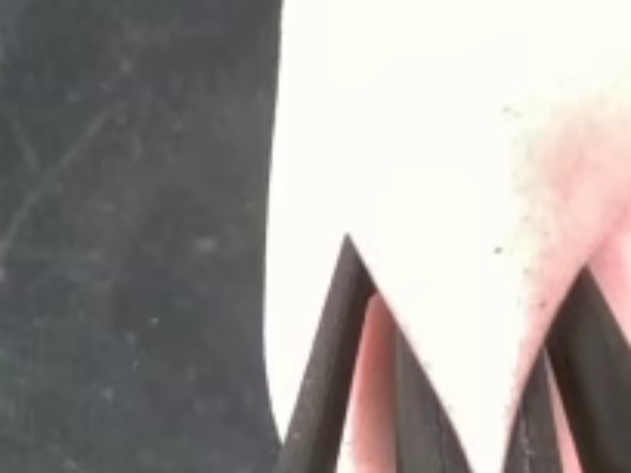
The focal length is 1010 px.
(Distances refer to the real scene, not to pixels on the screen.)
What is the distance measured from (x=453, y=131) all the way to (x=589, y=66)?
0.70 inches

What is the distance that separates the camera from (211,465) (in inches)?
6.05

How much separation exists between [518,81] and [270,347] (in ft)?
0.181

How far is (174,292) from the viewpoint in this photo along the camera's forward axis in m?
0.141

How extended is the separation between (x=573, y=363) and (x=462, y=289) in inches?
0.51

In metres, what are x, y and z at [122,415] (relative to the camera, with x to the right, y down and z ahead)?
(-0.028, 0.027, 0.150)

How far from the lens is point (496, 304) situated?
0.313 ft

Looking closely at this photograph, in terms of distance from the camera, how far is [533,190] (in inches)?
3.98

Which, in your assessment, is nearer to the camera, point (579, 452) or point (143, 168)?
point (579, 452)

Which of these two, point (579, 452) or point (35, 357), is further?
point (35, 357)

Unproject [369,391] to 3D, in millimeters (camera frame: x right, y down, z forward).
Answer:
(6, 16, 101)

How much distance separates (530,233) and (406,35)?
0.085ft

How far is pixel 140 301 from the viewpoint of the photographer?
0.141 m

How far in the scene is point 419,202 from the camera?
4.00 inches

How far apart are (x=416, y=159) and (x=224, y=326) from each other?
50mm

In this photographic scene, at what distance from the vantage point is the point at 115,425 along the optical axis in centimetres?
15.1

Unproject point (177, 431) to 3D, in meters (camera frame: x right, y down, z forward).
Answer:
(-0.020, 0.029, 0.151)

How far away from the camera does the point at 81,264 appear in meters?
0.139

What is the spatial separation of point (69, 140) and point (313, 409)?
5.8 centimetres

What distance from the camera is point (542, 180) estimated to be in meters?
0.102
